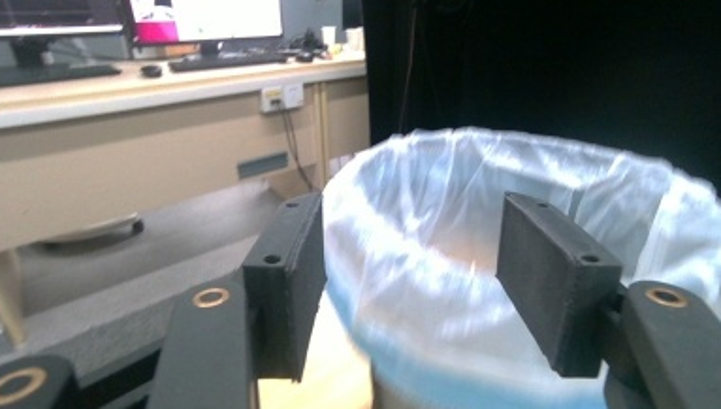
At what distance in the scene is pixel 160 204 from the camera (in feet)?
4.71

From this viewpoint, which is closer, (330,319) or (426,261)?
(426,261)

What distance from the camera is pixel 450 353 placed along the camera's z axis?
180 millimetres

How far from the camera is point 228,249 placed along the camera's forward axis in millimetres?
1762

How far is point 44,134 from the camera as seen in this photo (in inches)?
45.62

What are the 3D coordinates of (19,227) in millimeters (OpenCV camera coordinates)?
(-997, 66, 1214)

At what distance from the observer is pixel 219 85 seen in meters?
1.38

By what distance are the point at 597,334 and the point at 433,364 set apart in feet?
0.40

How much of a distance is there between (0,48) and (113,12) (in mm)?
475

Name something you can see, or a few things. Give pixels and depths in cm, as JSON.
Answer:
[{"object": "pale blue bag", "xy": [631, 210], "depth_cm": 29.4}]

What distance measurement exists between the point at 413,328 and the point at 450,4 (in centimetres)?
141.9

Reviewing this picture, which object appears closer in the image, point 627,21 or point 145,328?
point 627,21

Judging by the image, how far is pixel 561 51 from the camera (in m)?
1.14

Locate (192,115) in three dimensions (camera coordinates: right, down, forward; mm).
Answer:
(-562, -297, 1382)

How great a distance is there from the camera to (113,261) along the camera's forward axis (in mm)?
1701

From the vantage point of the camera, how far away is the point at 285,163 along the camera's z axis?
167.4 cm

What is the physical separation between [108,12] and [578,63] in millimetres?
1562
